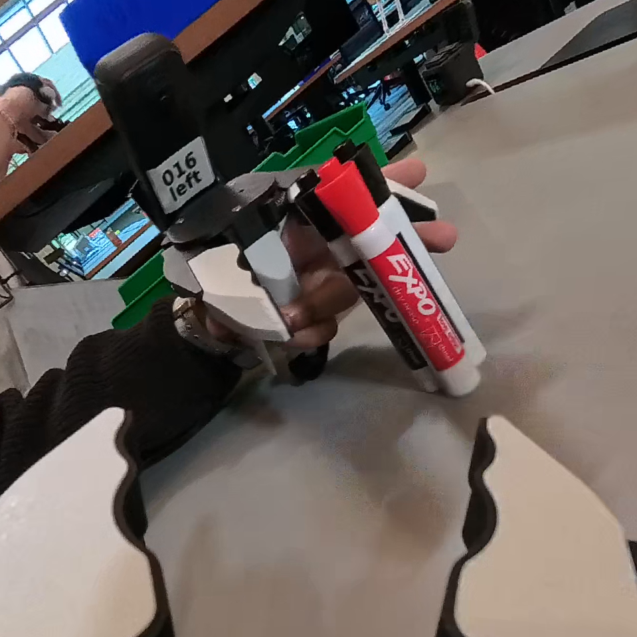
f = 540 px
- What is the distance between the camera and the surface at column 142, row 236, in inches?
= 148.4
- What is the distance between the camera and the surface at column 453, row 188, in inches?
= 20.6
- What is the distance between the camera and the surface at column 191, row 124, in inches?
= 12.7
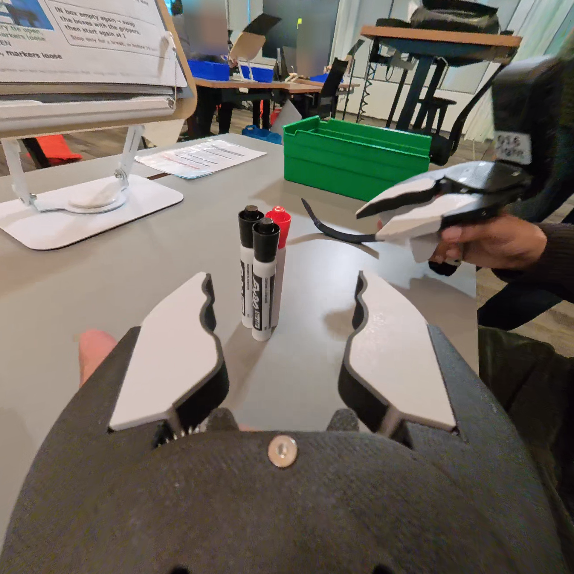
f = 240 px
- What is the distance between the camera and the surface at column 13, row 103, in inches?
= 8.2
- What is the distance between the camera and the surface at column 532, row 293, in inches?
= 30.8
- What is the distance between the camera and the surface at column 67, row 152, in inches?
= 85.9
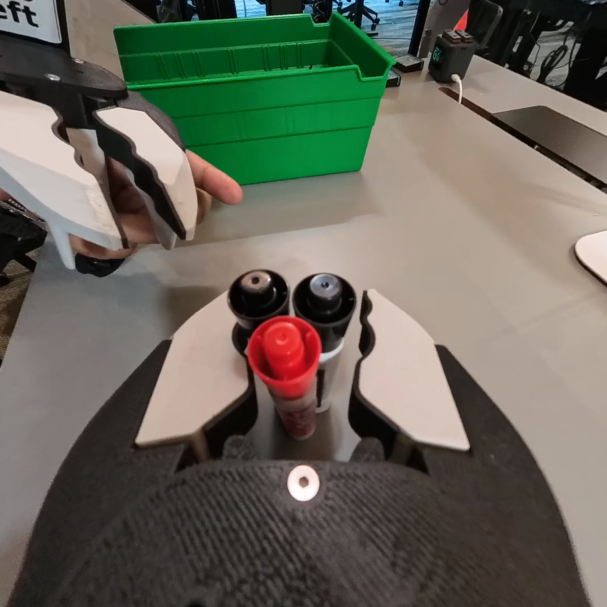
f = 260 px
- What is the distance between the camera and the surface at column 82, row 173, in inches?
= 3.6
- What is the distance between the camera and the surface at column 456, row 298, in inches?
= 8.3
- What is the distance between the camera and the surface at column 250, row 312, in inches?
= 2.9
